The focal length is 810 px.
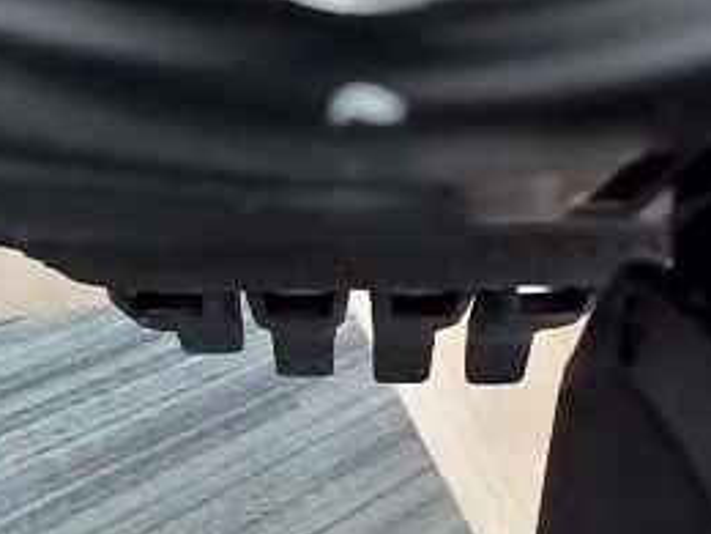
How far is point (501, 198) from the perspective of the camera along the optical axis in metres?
0.062

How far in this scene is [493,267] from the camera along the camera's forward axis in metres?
0.083

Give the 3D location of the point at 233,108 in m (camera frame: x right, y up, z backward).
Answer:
(-0.007, 0.009, -0.052)

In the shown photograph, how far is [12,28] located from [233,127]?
1.4 cm

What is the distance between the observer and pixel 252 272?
3.35 inches

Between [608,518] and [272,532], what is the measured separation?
0.597 meters

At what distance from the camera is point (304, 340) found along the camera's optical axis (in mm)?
130

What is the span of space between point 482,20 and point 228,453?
0.618 m

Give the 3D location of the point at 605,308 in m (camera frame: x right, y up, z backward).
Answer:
(0.022, -0.004, -0.072)

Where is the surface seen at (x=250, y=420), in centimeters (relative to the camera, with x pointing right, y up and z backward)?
(-8.4, -12.5, -65.0)

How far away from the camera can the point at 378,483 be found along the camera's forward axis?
669 millimetres

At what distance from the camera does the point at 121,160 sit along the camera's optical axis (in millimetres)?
57

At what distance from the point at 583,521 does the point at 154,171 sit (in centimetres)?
4.4

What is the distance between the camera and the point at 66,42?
0.167 feet

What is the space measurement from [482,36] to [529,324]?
66 mm

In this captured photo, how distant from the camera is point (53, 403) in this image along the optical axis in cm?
60.2

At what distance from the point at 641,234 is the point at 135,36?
4.6cm

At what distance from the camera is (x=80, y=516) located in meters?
0.579
